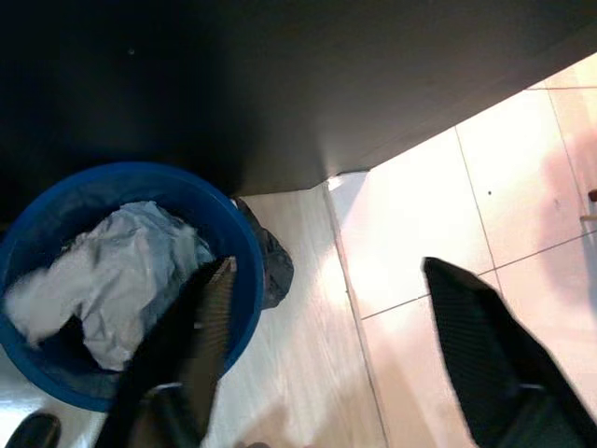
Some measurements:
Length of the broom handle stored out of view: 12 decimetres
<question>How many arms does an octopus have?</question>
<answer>An octopus has eight arms.</answer>
<question>What's the z-distance of the round blue plastic bin at (113, 280) from the camera? In centimeters, please.</question>
<answer>52.7 cm</answer>
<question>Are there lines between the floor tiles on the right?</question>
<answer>Yes, thin dark lines</answer>
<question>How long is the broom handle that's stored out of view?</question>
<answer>The broom handle is 12 decimetres long.</answer>
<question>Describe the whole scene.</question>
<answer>The camera looks down at a floor where a round blue container holds crumpled whitish material, with a dark bag-like edge sticking out beside it. A large dark surface fills the top of the view, and pale floor tiles lie to the right. Two dark gripper fingers reach in from the bottom.</answer>
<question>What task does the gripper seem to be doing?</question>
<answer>Possibly putting rubbish in a bin</answer>
